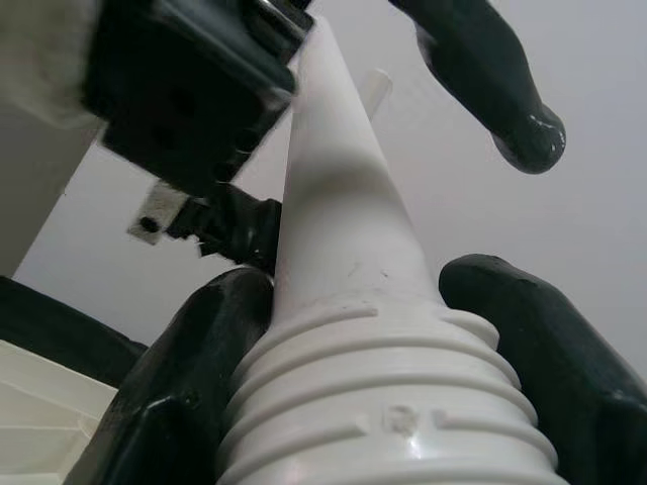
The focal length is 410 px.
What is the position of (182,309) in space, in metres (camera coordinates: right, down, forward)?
(-0.026, 0.013, 0.075)

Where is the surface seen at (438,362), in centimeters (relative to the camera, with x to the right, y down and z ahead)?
(1.6, 1.8, 5.8)

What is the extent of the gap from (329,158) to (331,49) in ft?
0.509

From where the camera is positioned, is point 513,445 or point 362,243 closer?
point 513,445

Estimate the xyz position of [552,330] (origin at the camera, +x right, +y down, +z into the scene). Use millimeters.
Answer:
(36, 15, 64)

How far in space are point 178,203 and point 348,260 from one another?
0.211ft

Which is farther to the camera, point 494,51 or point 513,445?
point 494,51

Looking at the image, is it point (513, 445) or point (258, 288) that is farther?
point (258, 288)

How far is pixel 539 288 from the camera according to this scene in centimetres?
7.1

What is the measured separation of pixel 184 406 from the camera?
0.058 metres

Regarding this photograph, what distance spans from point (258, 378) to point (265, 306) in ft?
0.081

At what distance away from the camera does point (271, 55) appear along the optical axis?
75mm

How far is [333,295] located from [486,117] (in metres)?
0.052

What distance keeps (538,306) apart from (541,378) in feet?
0.038

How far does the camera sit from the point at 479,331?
0.213ft

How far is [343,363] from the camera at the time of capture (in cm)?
5.8

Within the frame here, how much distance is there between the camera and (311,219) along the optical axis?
0.319ft

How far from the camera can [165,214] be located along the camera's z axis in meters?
0.122

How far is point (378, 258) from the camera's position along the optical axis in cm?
8.1

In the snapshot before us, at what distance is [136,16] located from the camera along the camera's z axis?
6.8 centimetres
